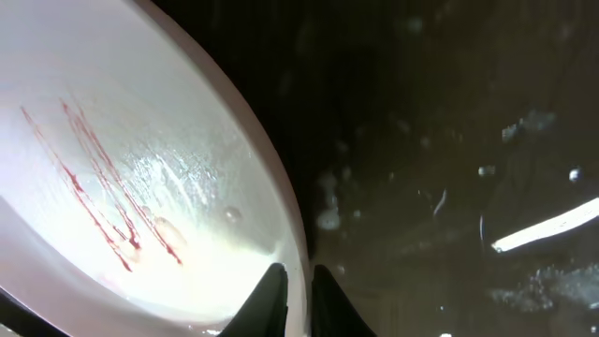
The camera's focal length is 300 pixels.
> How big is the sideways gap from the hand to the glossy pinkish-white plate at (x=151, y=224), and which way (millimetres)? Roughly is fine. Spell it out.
Left fifty-six millimetres
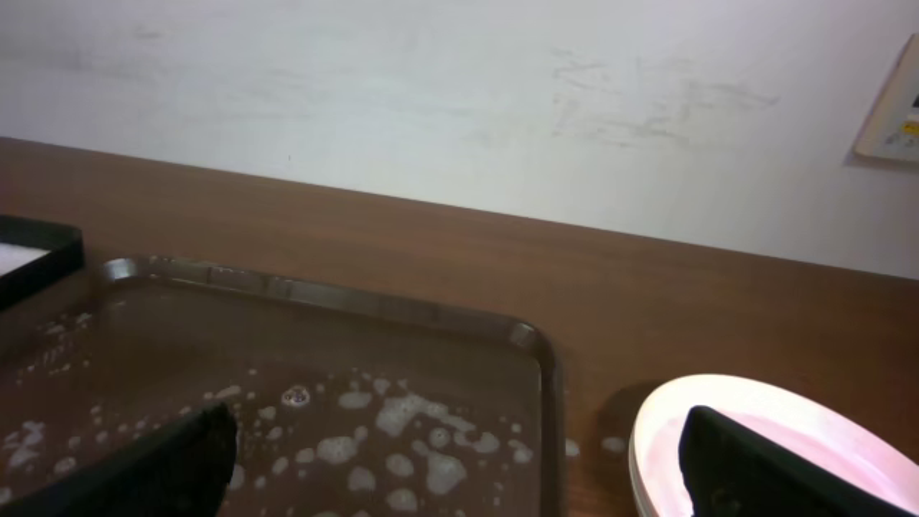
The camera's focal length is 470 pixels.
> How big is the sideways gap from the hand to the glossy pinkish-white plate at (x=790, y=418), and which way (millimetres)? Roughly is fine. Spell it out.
Right two hundred thirty-two millimetres
